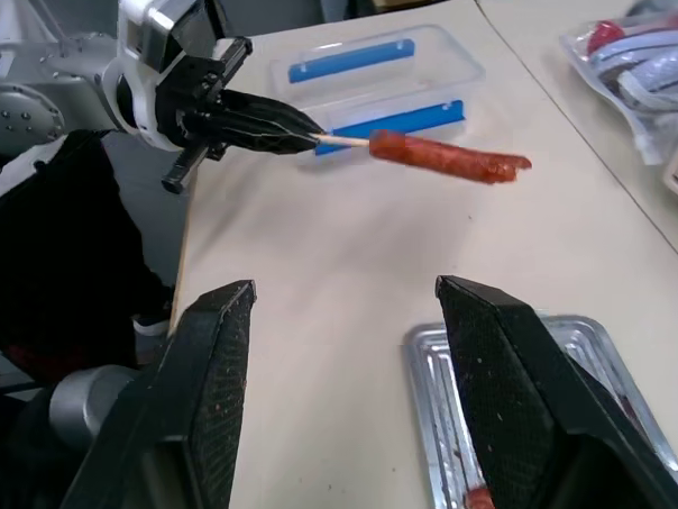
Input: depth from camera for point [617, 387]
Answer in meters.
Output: About 0.270 m
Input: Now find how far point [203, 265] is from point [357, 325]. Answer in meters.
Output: About 0.147 m
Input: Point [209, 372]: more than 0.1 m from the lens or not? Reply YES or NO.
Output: NO
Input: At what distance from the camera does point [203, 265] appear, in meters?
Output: About 0.378 m
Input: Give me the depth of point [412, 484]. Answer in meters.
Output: About 0.254 m
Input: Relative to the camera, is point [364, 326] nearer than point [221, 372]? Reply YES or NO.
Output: NO
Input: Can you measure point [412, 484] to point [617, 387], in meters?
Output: About 0.138 m
